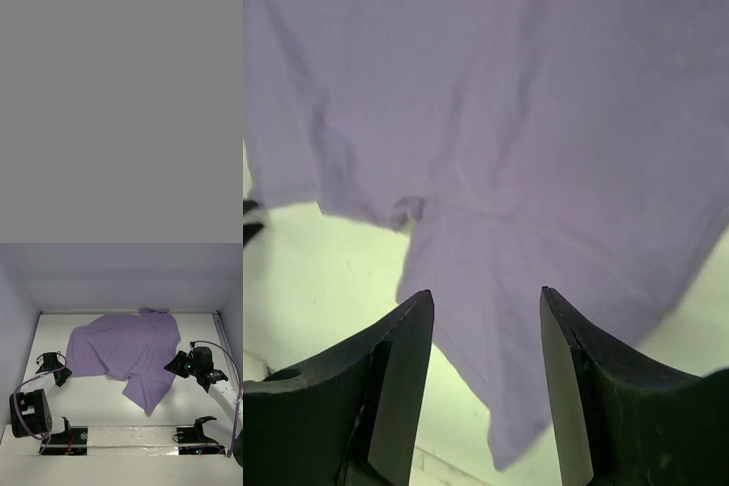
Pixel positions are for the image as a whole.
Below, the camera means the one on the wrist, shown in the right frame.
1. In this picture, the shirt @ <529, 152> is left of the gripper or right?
Right
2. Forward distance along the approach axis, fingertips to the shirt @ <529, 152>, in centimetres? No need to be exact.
14 centimetres
